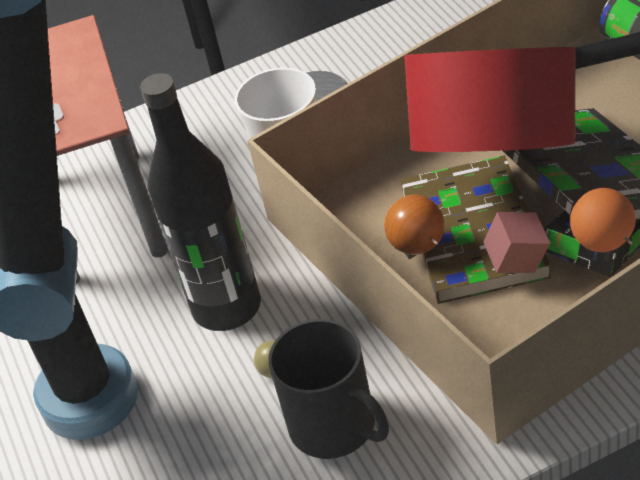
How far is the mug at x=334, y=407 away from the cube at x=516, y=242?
around 0.26 m
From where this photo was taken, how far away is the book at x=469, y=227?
around 1.33 m
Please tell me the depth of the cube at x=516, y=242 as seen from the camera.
around 1.24 m
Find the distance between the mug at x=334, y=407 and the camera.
around 1.13 m
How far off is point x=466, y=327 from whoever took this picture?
around 1.26 m
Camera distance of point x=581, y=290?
around 1.27 m
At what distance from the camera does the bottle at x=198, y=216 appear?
around 1.20 m
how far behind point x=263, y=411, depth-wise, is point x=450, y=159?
around 0.20 m
